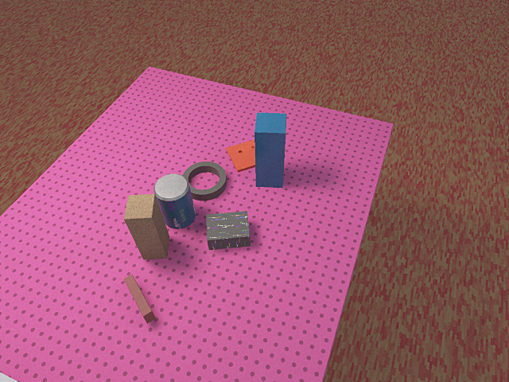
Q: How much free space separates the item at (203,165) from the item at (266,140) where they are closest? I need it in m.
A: 0.07
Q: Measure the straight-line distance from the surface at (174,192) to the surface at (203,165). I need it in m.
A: 0.18
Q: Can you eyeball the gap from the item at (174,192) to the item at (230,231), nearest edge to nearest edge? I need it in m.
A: 0.03
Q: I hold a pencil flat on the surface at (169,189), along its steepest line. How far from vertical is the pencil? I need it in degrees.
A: 90
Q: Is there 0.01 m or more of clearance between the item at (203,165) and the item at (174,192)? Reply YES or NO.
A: YES
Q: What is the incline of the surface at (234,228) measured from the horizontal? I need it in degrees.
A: 0
